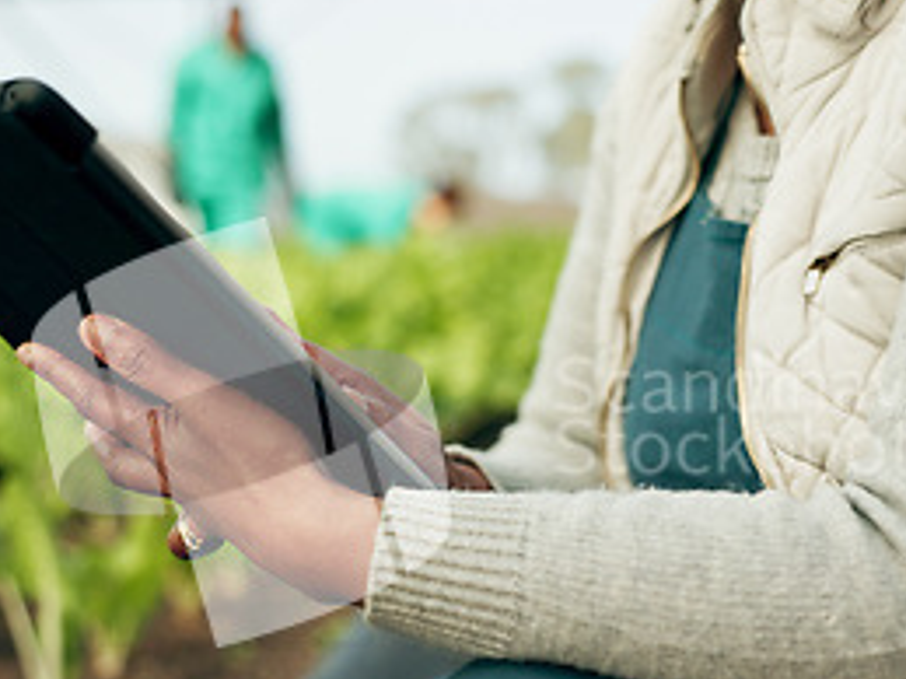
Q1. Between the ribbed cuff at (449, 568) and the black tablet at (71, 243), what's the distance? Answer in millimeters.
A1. 195mm

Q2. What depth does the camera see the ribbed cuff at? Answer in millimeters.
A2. 845mm

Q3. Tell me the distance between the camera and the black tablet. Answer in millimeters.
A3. 835mm

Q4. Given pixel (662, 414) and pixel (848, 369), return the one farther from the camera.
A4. pixel (662, 414)

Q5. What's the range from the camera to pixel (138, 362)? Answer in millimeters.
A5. 857mm

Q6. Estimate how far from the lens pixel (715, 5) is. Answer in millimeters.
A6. 1082mm

